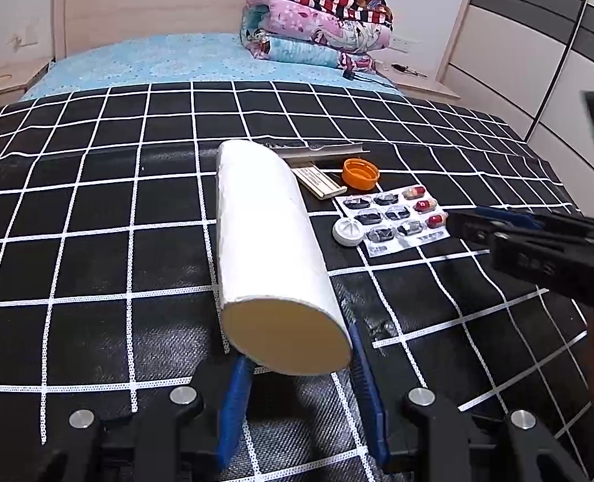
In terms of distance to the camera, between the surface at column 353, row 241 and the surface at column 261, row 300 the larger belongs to the surface at column 353, row 241.
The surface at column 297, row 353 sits 9.9 cm from the camera.
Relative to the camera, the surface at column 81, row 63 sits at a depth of 114.7 cm.
